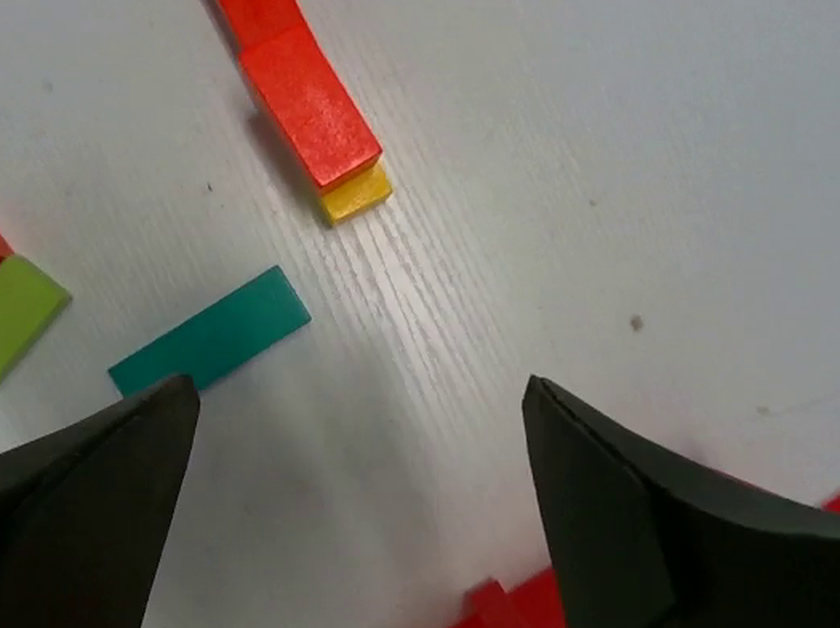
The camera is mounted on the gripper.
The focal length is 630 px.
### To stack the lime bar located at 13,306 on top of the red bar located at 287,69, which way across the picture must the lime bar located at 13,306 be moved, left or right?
right

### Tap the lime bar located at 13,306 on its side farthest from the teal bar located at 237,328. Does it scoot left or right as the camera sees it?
right

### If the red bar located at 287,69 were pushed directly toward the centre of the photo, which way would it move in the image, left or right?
right

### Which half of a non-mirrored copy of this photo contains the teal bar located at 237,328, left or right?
left

